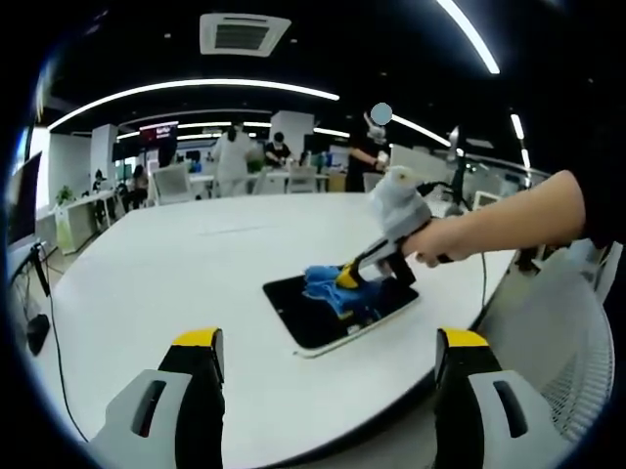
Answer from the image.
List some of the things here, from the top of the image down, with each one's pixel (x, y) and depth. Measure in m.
white mesh chair: [301, 180]; 3.465 m
white mesh chair: [371, 180]; 1.667 m
white mesh chair: [171, 183]; 1.629 m
blue cloth: [321, 284]; 0.327 m

